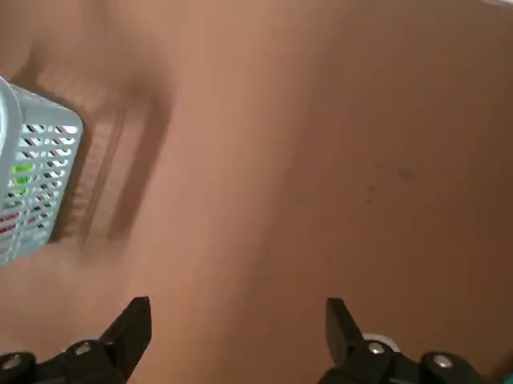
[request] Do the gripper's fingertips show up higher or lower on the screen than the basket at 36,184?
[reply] lower
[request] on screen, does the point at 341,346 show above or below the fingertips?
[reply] below
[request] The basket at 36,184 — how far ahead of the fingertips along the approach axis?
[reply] 0.306 meters
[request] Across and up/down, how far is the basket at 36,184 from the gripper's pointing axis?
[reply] left 0.321 meters / up 0.033 meters
